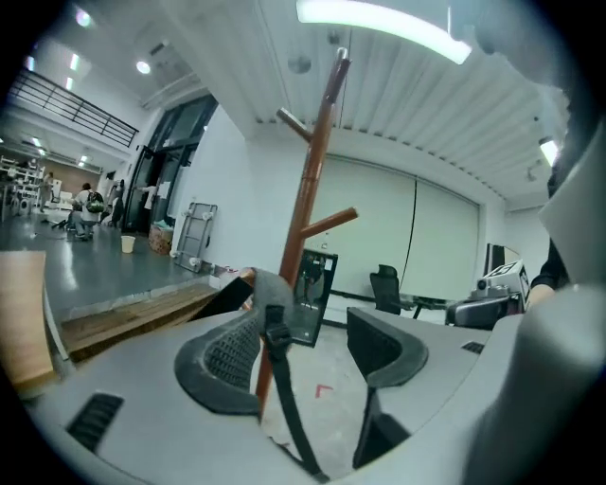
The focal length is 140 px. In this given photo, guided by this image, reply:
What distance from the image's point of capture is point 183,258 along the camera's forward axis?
6.445ft

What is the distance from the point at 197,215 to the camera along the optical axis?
2.078 meters

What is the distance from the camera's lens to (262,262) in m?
2.003

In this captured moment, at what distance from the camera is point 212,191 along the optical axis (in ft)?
6.962

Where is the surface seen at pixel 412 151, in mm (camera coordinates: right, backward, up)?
(1742, -1738, 1444)

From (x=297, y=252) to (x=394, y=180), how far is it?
2.584 metres

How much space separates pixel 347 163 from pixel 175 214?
3.739 meters

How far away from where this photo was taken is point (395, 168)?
2.032 metres

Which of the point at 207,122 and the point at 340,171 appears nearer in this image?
the point at 340,171

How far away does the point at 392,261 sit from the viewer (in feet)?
6.579

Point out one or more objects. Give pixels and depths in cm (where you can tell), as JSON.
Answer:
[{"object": "low peg", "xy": [331, 223], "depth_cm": 19.3}, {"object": "black strap", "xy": [277, 365]}]

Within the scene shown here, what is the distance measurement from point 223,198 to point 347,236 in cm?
204.0

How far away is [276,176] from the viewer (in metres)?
2.047

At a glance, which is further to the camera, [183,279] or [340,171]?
[340,171]

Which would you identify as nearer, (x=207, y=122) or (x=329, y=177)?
(x=329, y=177)

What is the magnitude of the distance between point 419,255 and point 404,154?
5.352ft

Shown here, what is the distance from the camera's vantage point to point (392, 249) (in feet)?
6.609

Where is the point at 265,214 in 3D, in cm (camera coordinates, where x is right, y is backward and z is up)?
(-55.8, -203.5, 38.8)
